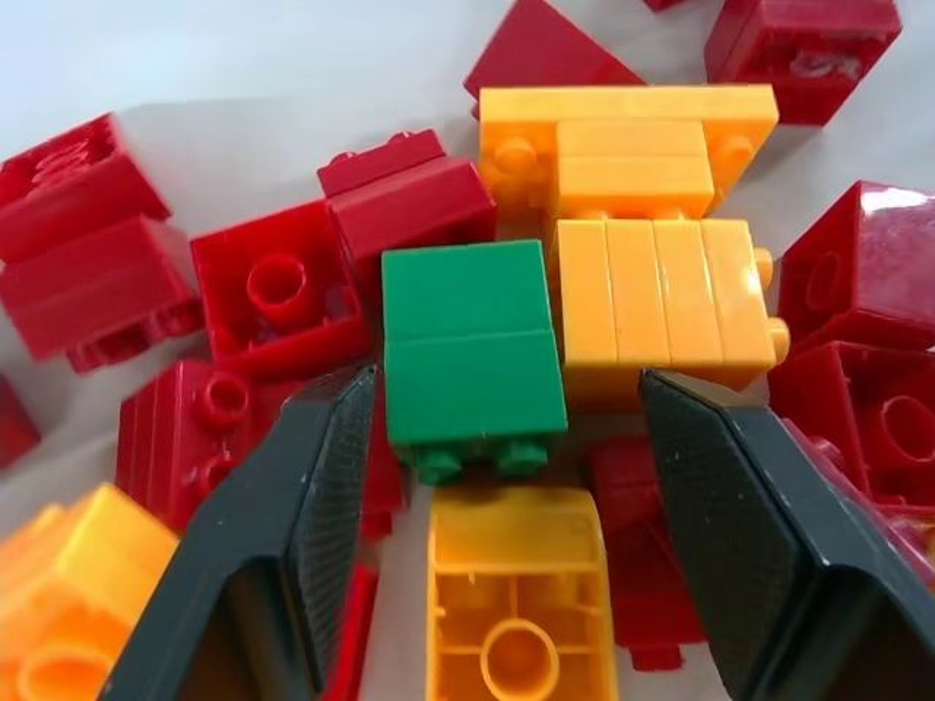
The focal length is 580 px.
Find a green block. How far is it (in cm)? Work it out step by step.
Position in the image: (469, 359)
Endpoints: (458, 245), (480, 457)
Size in the image = sqrt((480 - 458)**2 + (457 - 245)**2) = 213 px
Real size ~ 3.9 cm
Distance from the camera = focal length * real size / size in the image = 580 * 3.9 / 213 = 10.6 cm
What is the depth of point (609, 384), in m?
0.110
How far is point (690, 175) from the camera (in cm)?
11.2
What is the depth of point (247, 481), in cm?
6.6
